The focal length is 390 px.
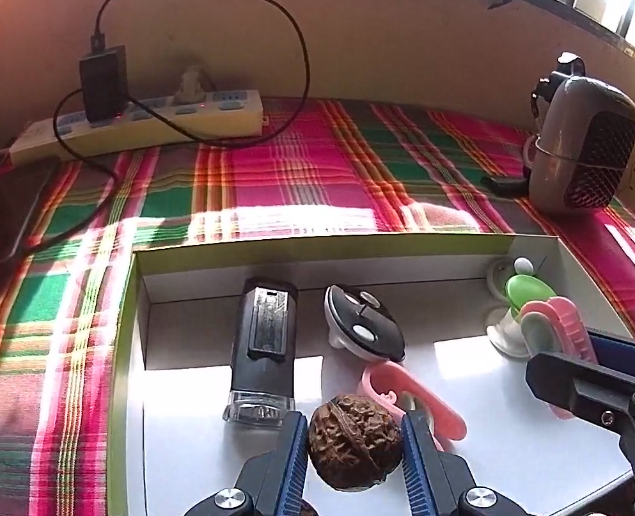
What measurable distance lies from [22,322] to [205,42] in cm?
35.3

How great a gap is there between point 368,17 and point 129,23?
0.270 metres

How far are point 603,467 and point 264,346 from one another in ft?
0.569

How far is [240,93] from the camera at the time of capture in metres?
0.381

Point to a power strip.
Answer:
(146, 127)

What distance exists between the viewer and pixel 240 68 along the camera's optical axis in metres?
0.420

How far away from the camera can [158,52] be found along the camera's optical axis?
1.255ft

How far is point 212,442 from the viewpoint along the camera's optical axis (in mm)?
138

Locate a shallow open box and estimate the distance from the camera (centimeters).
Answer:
(126,337), 14.0 centimeters

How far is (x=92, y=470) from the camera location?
12.2cm

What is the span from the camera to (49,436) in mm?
131

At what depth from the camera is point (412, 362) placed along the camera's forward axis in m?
0.176

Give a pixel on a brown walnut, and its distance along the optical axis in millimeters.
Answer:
[353, 451], 99 millimeters

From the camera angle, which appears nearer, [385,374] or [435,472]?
[435,472]

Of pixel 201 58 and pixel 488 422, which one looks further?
pixel 201 58

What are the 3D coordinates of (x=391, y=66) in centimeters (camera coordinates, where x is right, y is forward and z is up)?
(8.6, 45.2, 24.5)

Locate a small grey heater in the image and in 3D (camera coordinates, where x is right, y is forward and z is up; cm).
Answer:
[581,151], at (20.8, 26.0, 9.6)

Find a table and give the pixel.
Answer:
[0, 399]

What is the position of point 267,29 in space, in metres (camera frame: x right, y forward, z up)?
(-0.061, 0.396, 0.264)

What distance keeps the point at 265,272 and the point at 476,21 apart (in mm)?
448

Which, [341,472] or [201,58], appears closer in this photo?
[341,472]

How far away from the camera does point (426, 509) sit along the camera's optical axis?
68 mm
